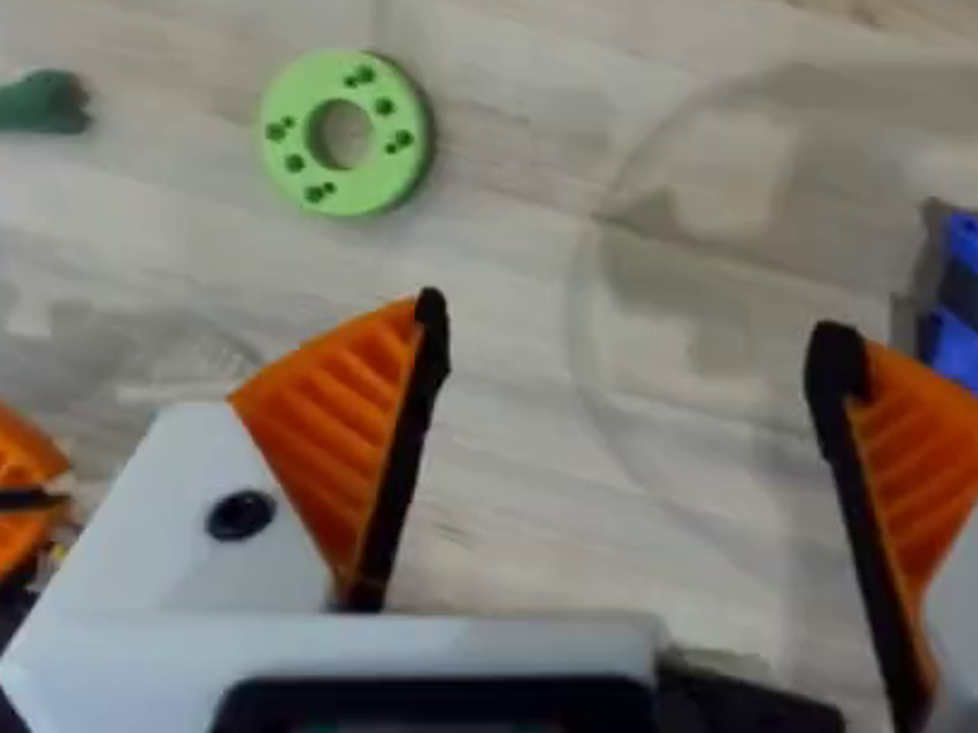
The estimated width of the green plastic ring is 9.1 cm.
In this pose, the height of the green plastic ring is 2.0 cm.
